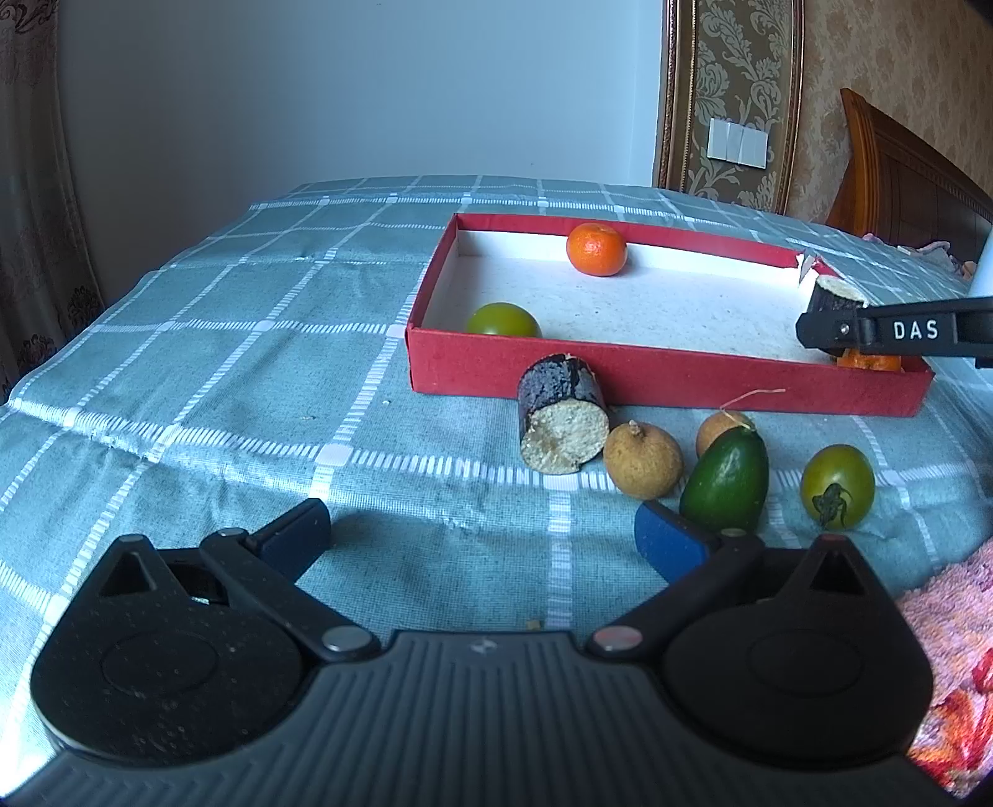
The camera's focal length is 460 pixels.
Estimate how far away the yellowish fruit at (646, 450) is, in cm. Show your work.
Real span ~ 2.6 cm
Opposite edges: (624, 492), (659, 428)
Span in the image = sqrt((659 - 624)**2 + (492 - 428)**2) = 73 px
Depth = focal length * real span / span in the image = 460 * 2.6 / 73 = 16.4 cm
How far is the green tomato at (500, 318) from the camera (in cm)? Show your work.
Real span ~ 2.9 cm
Opposite edges: (472, 316), (536, 321)
Span in the image = sqrt((536 - 472)**2 + (321 - 316)**2) = 64 px
Depth = focal length * real span / span in the image = 460 * 2.9 / 64 = 20.8 cm
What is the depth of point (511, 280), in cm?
31.1
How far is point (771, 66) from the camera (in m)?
0.678
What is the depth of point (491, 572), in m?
0.140
